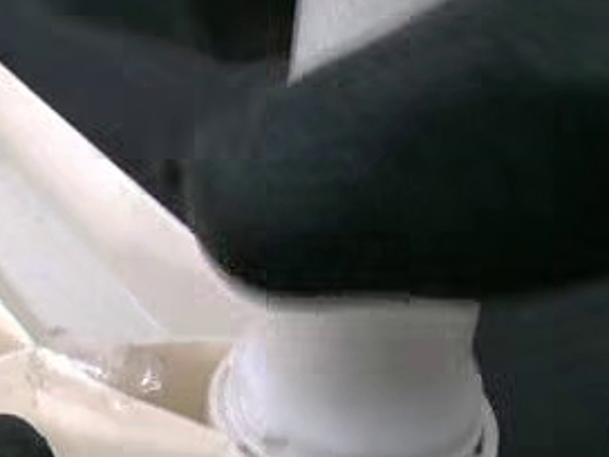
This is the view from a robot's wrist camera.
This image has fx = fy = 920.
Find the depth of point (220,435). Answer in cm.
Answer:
15.4 cm
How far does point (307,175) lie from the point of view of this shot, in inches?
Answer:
2.5 in
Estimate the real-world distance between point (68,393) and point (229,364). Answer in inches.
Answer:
1.2 in
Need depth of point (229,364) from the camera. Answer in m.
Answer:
0.161 m
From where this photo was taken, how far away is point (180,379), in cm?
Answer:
17.3 cm
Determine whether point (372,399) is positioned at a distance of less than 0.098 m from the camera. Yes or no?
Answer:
no
